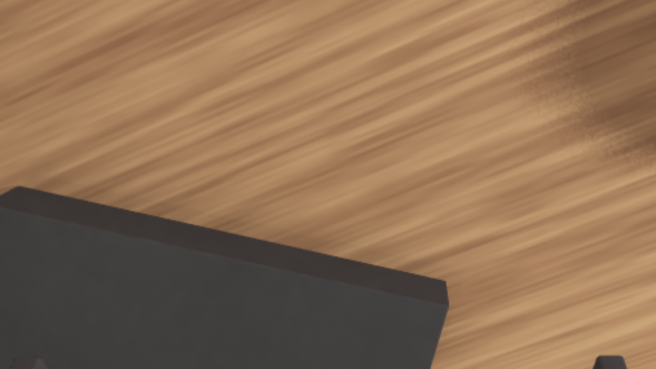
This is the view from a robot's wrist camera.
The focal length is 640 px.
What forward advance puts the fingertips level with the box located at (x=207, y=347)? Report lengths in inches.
2.9 inches.
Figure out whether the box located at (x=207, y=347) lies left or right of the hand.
Left.
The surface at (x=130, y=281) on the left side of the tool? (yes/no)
Yes.
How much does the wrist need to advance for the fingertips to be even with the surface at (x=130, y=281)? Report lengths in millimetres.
83 millimetres.
